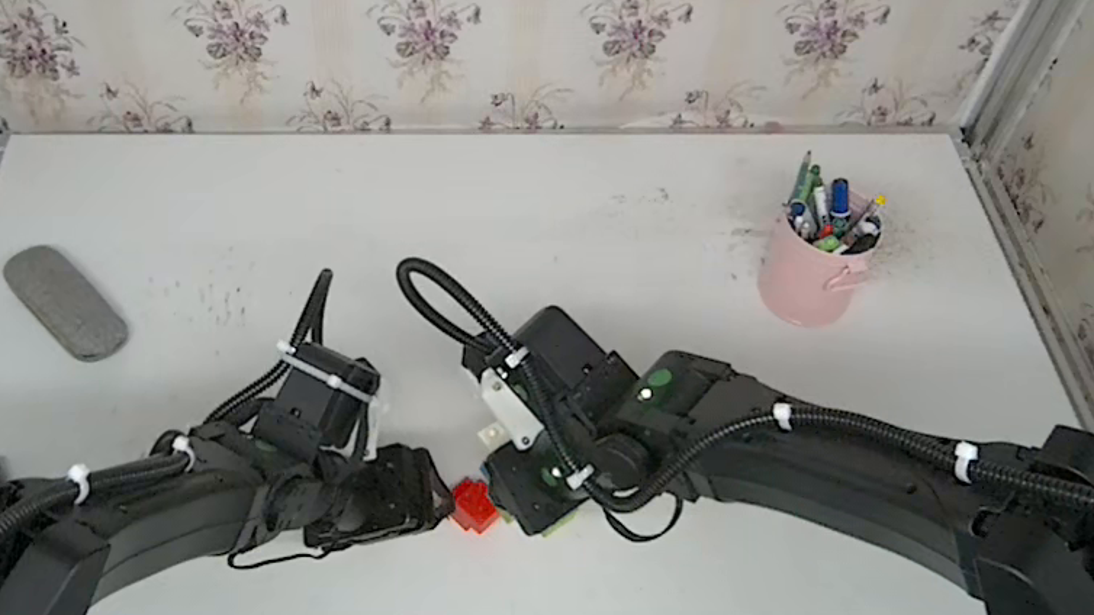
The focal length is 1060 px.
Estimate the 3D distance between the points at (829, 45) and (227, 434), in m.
0.829
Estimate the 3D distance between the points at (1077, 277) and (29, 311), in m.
1.078
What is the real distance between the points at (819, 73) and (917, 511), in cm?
81.0
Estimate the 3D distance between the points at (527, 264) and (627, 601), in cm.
35.7
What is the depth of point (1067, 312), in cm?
113.1
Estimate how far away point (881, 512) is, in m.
0.518
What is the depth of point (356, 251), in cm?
111.3
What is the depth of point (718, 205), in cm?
116.2
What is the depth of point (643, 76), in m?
1.212
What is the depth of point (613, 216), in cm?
115.3
